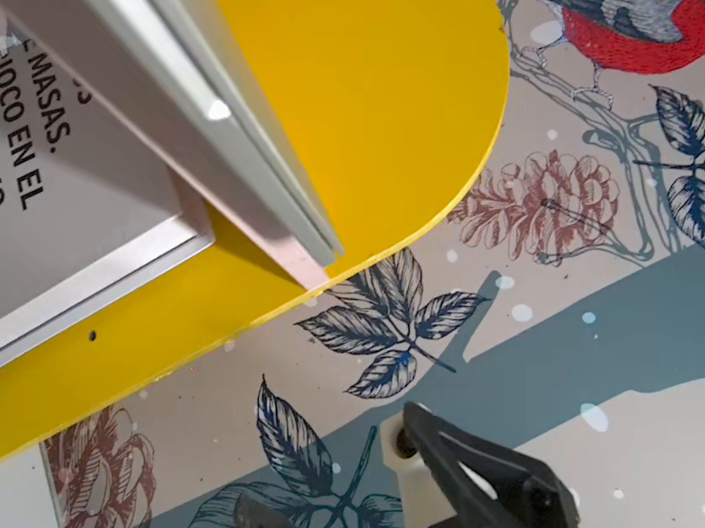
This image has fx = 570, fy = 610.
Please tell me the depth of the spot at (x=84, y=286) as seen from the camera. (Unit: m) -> 0.268
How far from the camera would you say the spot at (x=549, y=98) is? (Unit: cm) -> 68.2
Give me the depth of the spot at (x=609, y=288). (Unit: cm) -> 63.5
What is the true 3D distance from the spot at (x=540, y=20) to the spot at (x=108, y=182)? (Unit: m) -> 0.582
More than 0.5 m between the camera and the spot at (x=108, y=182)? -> No.
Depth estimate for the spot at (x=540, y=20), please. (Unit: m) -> 0.703
